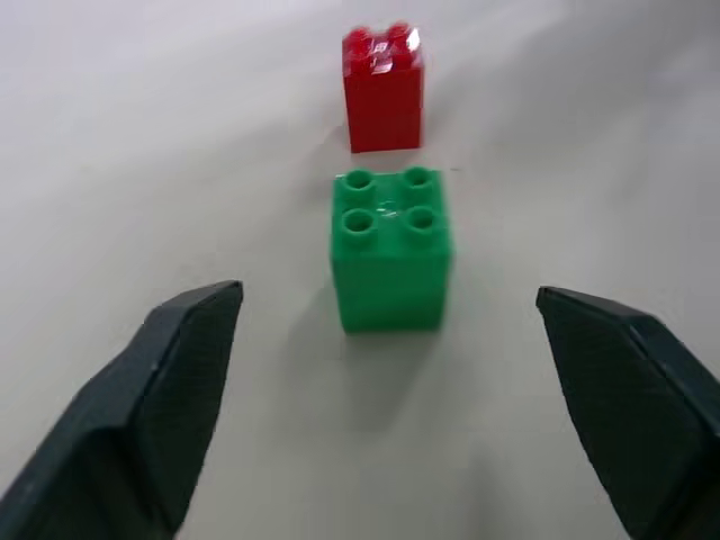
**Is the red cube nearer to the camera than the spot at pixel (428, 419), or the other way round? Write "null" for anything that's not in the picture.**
The spot at pixel (428, 419) is the nearer one.

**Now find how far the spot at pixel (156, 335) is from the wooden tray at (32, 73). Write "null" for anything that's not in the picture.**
null

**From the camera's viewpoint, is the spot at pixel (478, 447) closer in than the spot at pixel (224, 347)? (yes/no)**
No.

